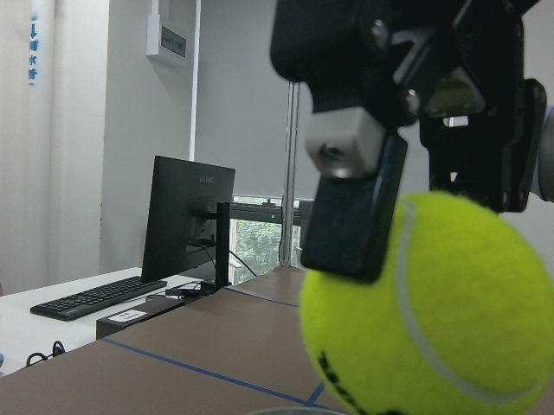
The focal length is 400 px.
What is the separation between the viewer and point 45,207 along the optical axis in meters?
2.377

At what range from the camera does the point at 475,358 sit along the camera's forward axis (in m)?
0.100

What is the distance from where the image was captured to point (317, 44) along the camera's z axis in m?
0.090

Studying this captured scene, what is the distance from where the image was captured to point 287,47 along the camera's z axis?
0.095 m

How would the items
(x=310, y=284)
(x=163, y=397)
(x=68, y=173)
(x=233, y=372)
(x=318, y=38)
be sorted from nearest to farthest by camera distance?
(x=318, y=38), (x=310, y=284), (x=163, y=397), (x=233, y=372), (x=68, y=173)

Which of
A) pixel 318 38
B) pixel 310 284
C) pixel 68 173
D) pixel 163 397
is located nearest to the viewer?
pixel 318 38

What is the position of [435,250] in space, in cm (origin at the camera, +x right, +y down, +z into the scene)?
(4.2, 1.1, 10.6)

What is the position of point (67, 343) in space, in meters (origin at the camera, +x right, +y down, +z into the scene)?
(-0.487, 0.314, 0.934)

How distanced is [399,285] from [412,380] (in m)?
0.025

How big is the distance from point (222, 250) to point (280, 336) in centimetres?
47.4

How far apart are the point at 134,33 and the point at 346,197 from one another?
264.7 cm

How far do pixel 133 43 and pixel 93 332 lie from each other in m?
1.917

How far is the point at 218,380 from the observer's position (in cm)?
60.1

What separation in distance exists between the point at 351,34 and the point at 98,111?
2.422m

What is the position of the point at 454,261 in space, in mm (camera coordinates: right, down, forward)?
(46, 14, 104)

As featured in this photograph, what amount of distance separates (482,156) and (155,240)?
3.091 feet

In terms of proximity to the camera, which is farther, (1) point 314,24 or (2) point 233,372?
(2) point 233,372

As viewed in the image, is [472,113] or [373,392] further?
[472,113]

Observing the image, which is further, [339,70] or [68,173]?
[68,173]

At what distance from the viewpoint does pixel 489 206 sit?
0.175 meters

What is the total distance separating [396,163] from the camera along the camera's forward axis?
102 mm

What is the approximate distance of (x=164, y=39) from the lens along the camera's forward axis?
2552 millimetres

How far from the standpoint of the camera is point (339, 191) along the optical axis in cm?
10.4
